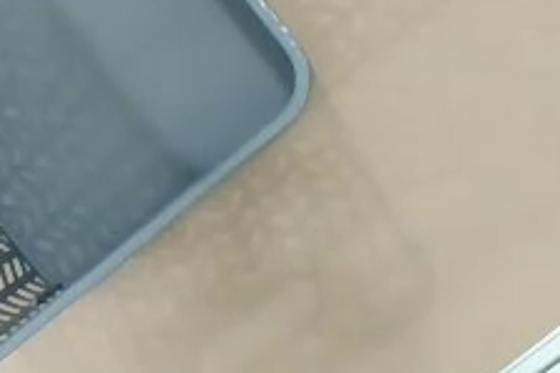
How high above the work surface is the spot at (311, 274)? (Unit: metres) It's 0.000m up.
